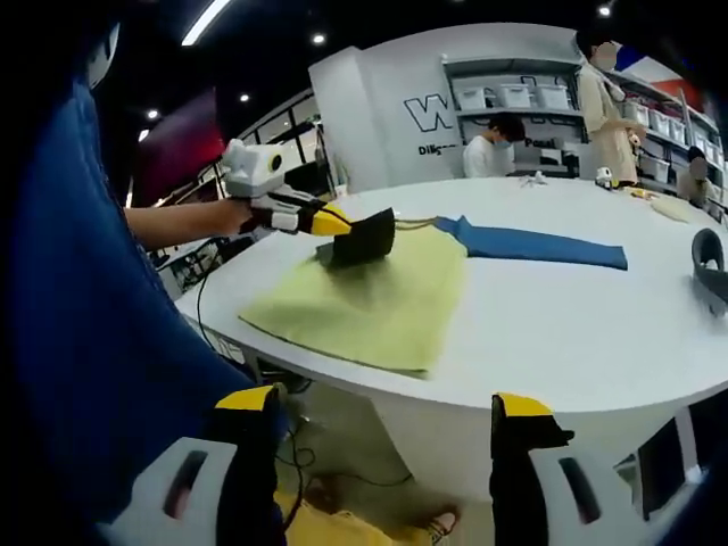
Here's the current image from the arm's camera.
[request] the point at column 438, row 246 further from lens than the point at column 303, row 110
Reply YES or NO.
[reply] NO.
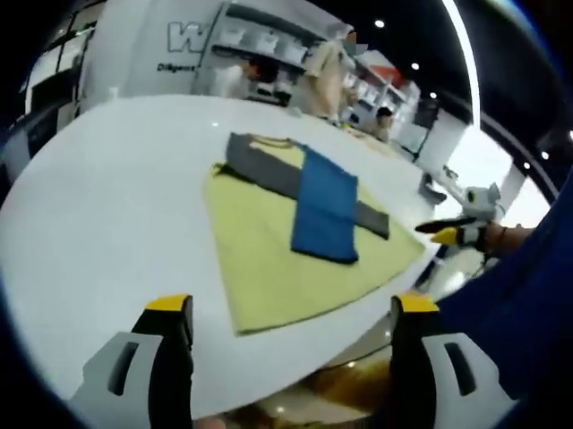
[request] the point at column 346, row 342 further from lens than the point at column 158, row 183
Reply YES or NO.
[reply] NO.
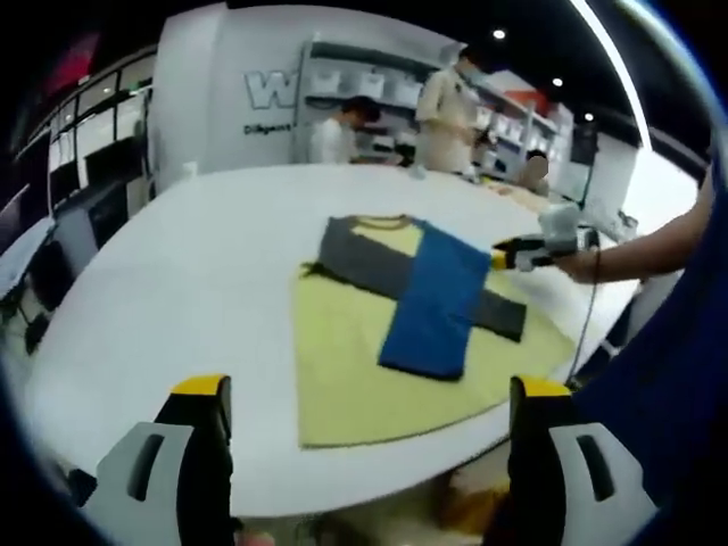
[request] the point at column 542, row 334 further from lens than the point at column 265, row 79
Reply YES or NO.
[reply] NO.
